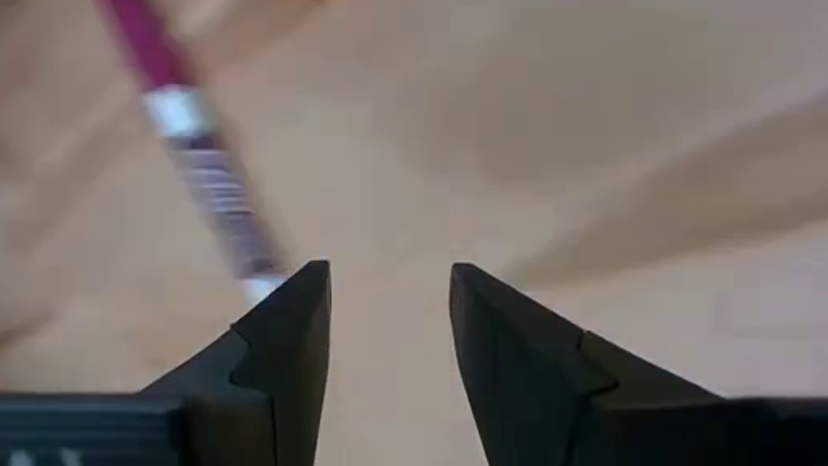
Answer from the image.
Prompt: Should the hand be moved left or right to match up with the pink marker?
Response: Left.

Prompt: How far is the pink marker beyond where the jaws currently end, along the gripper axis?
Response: ~62 mm.

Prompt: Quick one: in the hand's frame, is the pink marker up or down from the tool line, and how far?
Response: 28 mm up.

